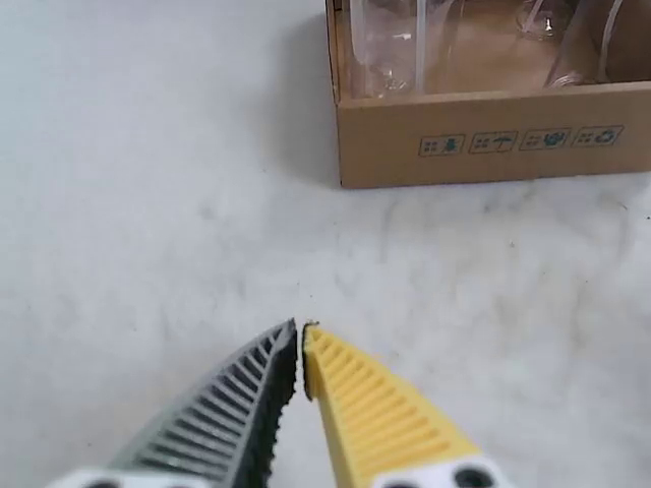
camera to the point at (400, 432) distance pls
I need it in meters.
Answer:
I'd say 0.090 m.
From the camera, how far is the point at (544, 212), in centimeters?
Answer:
About 21.5 cm from the camera.
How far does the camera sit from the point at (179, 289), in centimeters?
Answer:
Roughly 20.2 cm.
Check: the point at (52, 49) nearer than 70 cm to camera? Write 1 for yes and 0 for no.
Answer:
1
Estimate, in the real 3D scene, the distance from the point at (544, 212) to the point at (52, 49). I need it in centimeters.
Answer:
About 31.0 cm, straight-line.
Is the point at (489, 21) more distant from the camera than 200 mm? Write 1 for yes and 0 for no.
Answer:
1
